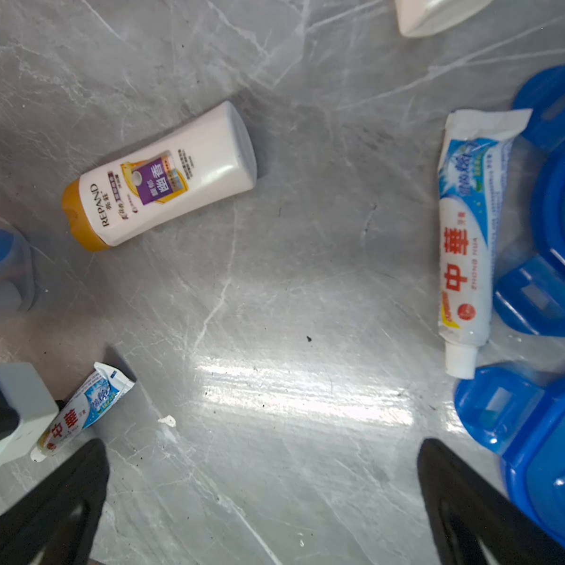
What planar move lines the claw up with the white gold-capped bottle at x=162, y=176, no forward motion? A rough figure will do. Left by 5 cm, then up by 6 cm.
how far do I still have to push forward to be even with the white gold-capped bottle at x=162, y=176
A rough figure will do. 10 cm.
